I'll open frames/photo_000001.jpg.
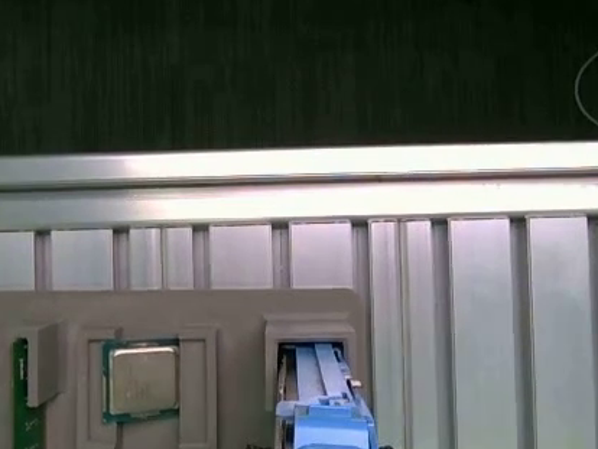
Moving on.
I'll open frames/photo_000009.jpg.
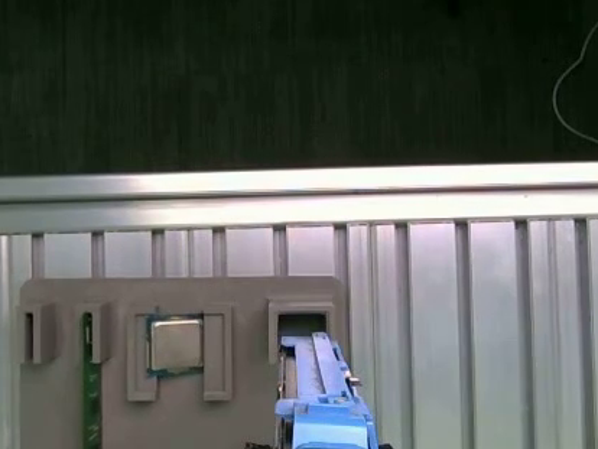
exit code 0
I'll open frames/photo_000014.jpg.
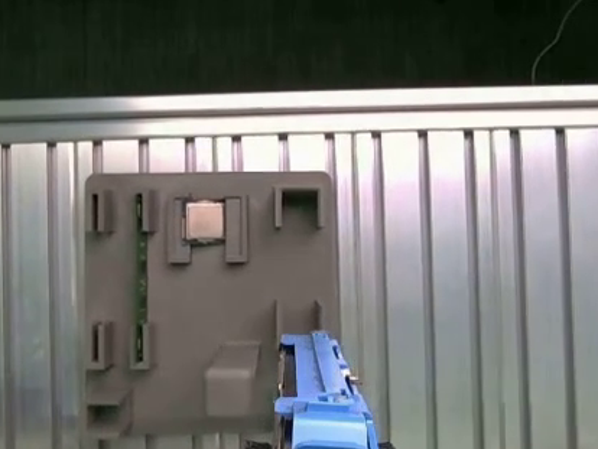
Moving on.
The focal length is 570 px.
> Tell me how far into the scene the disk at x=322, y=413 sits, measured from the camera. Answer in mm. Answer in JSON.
{"result_mm": 137}
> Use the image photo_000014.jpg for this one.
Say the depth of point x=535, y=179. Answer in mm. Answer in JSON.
{"result_mm": 494}
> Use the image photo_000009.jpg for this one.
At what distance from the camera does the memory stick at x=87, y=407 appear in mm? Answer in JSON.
{"result_mm": 337}
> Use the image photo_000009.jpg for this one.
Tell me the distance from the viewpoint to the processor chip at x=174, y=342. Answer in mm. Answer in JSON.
{"result_mm": 352}
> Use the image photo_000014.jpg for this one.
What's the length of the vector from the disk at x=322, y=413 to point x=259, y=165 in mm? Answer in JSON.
{"result_mm": 363}
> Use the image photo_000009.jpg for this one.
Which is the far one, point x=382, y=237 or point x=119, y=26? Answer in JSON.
{"result": "point x=119, y=26"}
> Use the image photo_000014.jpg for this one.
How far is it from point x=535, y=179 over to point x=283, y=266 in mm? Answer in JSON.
{"result_mm": 228}
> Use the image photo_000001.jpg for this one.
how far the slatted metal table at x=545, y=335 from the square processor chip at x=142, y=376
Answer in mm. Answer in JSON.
{"result_mm": 197}
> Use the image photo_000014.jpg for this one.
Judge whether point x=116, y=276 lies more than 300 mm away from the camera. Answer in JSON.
{"result": true}
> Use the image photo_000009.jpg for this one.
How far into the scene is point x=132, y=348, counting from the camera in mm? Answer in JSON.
{"result_mm": 352}
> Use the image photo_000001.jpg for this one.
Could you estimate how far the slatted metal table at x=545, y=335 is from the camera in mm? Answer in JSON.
{"result_mm": 286}
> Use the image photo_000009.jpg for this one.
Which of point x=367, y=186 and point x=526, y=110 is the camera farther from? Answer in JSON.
{"result": "point x=526, y=110"}
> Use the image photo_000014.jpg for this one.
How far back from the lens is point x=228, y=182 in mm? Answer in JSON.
{"result_mm": 476}
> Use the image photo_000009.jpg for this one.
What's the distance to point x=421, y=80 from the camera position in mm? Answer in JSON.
{"result_mm": 1208}
